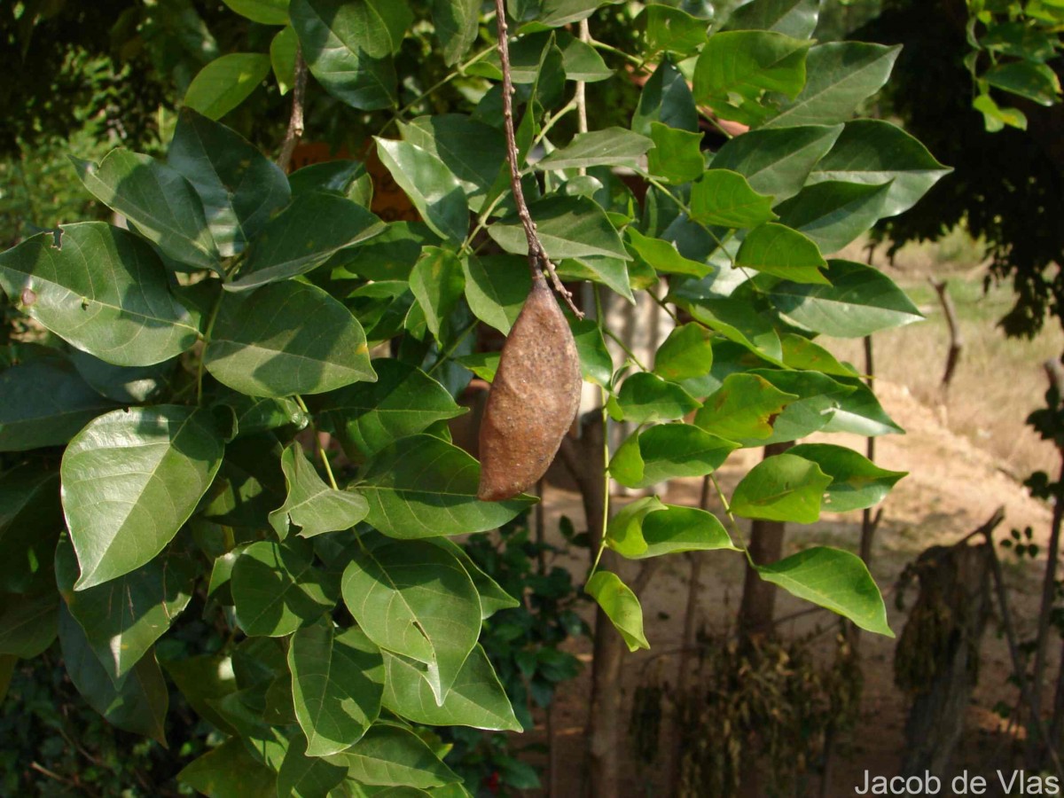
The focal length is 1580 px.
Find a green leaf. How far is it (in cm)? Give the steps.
Location: (135, 485)
Opposite edges: (75, 590), (191, 409)
Apparent size = √((191 − 75)² + (590 − 409)²) = 215 px
True size ≈ 7.3 cm
Depth = focal length × true size / apparent size = 1580 × 7.3 / 215 = 53.6 cm
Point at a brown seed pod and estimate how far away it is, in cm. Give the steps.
Location: (530, 399)
Opposite edges: (502, 499), (544, 280)
Apparent size = √((544 − 502)² + (499 − 280)²) = 223 px
True size ≈ 7.2 cm
Depth = focal length × true size / apparent size = 1580 × 7.2 / 223 = 51.0 cm
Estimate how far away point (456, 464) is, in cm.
56.8
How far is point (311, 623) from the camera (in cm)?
57.6
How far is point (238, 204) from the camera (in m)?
0.616
